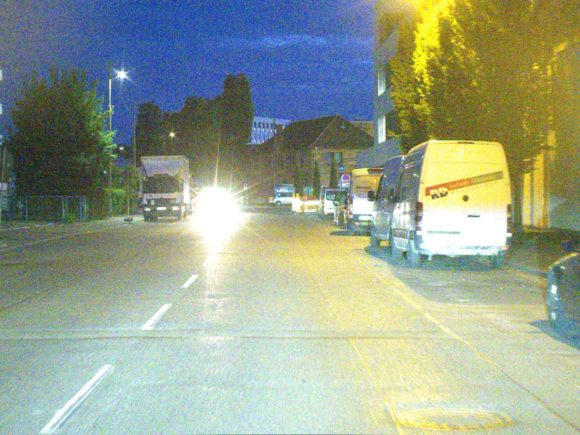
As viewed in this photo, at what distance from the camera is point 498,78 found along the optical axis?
3784cm

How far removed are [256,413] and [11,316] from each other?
7.30m

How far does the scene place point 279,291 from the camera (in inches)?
743

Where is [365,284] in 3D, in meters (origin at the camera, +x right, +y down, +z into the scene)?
(1.25, 1.10, 20.56)

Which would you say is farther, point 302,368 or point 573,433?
point 302,368

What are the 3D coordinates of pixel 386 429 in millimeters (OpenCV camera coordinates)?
(616, 1342, 7916)

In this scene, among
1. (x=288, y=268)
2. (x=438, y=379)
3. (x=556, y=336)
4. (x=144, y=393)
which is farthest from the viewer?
(x=288, y=268)

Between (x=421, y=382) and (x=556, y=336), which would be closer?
(x=421, y=382)

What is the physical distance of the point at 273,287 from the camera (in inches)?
775

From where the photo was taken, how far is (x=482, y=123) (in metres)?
38.8

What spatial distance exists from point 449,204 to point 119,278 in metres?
6.93

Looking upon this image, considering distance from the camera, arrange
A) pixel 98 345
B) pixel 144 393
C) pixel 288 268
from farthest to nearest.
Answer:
pixel 288 268 > pixel 98 345 > pixel 144 393

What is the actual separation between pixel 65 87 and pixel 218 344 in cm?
6652

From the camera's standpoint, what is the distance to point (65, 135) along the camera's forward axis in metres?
74.3

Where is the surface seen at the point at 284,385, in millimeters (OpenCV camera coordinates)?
(-44, 1297, 9670)

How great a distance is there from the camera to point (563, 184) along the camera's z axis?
137ft

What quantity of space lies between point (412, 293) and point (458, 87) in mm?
20452

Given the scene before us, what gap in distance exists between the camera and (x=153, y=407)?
8.63 metres

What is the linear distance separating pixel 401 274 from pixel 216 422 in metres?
15.3

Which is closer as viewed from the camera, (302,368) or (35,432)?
(35,432)

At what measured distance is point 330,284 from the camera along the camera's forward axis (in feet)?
66.6

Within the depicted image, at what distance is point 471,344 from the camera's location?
40.8 feet

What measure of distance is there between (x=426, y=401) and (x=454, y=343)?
3.57m
